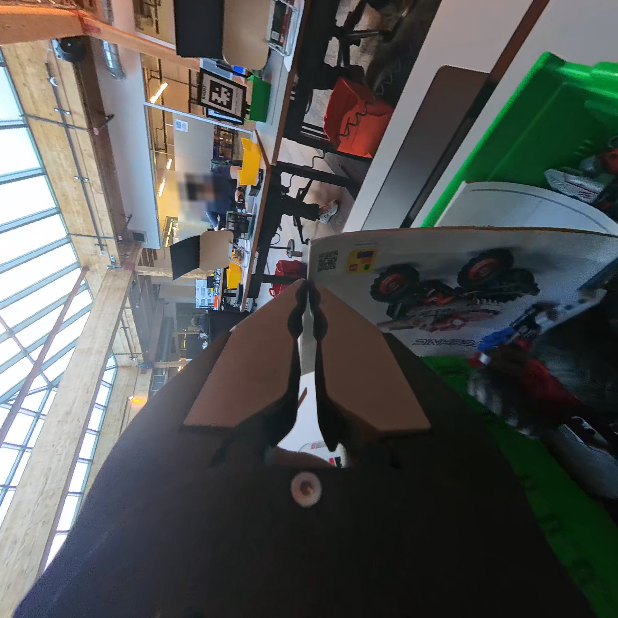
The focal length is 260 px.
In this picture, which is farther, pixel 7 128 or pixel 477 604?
pixel 7 128

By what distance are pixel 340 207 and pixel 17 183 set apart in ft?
21.20

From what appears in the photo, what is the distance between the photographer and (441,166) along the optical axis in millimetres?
342

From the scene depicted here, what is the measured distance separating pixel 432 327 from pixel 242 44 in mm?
1555

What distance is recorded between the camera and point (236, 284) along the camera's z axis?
7.715ft

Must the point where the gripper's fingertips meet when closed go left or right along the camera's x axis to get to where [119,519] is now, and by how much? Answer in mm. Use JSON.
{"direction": "left", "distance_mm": 36}

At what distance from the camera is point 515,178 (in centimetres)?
20.8

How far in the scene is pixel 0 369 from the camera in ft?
15.42

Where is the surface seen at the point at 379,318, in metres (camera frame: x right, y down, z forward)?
(0.048, 0.007, 0.174)

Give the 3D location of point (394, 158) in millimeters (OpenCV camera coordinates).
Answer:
(141, -247, 426)

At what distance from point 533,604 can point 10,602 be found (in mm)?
5472

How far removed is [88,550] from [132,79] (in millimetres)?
7326

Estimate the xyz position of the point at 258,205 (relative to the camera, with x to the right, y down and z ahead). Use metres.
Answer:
(-0.316, -0.647, 1.626)

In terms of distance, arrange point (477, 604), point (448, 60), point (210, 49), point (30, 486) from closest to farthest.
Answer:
point (477, 604) < point (448, 60) < point (210, 49) < point (30, 486)

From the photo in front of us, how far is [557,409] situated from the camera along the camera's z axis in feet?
0.59

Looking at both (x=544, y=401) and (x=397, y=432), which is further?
(x=544, y=401)

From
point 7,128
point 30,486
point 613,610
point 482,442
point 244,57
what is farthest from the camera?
point 7,128

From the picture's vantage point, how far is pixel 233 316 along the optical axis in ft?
4.25

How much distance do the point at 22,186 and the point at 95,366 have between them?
3739mm

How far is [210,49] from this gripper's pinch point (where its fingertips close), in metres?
1.46

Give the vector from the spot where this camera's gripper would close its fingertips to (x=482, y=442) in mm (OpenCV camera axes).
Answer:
(42, 47, -91)

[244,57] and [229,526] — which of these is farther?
[244,57]

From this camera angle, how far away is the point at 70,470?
3704 mm

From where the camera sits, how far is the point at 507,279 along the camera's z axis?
0.15m

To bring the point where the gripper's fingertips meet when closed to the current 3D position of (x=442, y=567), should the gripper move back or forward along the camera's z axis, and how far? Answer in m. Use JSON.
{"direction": "back", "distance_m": 0.111}

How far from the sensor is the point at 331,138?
1693mm

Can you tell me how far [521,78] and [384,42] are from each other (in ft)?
6.87
